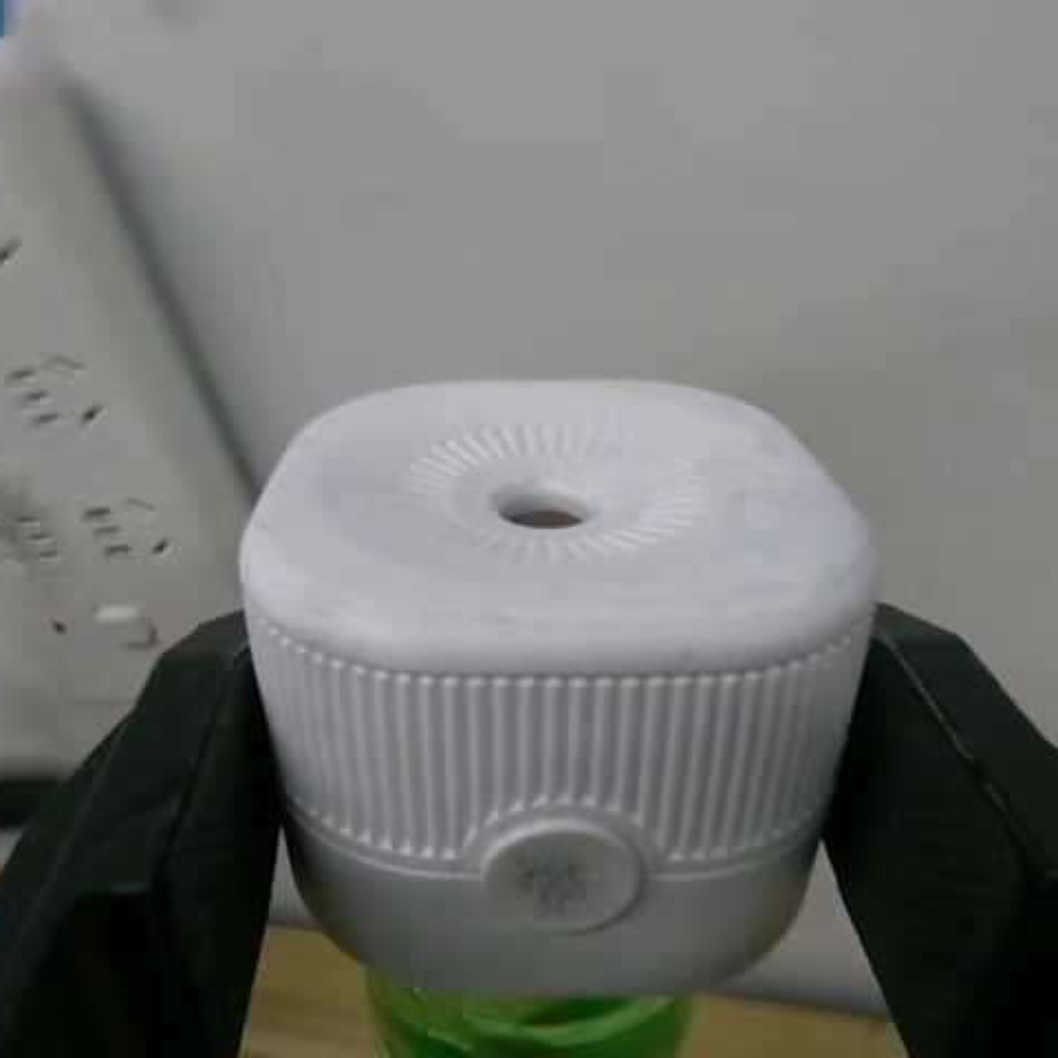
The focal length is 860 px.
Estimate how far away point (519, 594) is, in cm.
6.5
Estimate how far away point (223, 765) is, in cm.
6.8
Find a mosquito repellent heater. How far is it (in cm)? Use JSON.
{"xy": [552, 660], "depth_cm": 6.2}
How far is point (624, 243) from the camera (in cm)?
18.5
